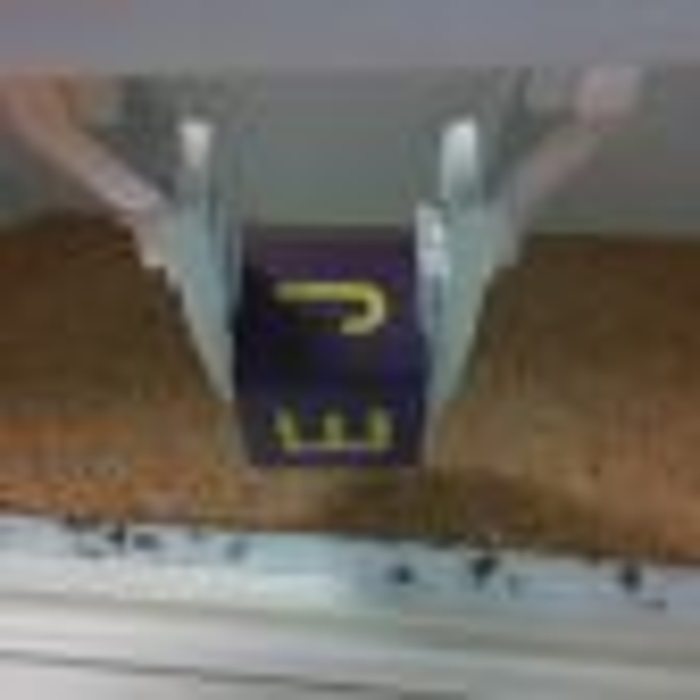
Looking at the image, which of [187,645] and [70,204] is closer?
[187,645]

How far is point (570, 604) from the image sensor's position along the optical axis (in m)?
0.177

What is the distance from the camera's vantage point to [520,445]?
0.714 ft

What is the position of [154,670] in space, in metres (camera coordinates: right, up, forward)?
(-0.036, -0.057, 0.158)

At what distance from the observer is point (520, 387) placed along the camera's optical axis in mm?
251

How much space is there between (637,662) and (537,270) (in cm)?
22.1

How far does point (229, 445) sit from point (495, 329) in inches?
4.55

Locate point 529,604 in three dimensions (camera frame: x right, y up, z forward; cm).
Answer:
(3.4, -5.1, 17.7)

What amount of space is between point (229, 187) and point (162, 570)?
0.933 feet

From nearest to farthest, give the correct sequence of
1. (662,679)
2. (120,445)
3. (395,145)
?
(662,679) → (120,445) → (395,145)

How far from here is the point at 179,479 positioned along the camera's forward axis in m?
0.201

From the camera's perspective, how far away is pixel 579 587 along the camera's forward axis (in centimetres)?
17.9

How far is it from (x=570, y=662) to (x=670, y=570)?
0.030 m

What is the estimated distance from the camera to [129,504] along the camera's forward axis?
192 mm

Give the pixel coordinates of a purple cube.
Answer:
(329, 362)

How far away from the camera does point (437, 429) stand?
0.739ft

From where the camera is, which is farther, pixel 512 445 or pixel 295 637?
pixel 512 445

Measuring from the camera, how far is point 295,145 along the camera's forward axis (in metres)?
0.428
